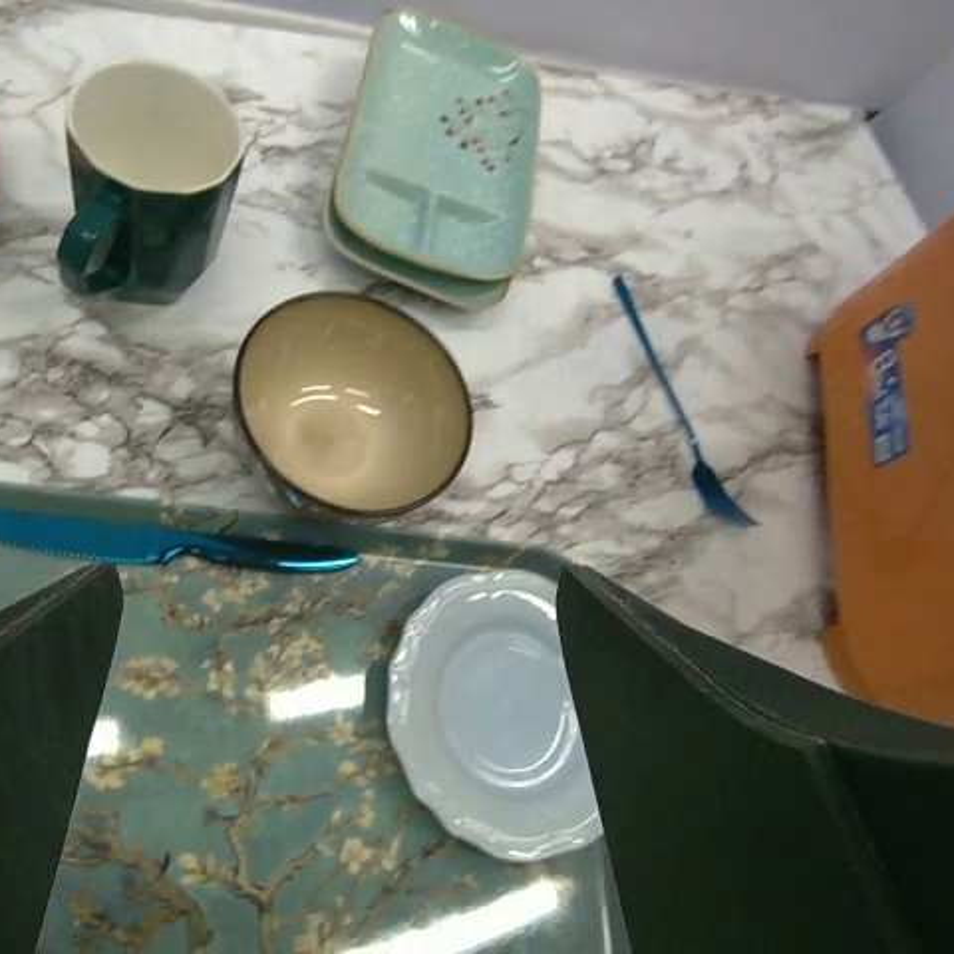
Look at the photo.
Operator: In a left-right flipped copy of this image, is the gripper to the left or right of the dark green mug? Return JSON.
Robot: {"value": "left"}
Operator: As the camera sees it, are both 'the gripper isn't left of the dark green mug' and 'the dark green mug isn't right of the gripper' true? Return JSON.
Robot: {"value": "yes"}
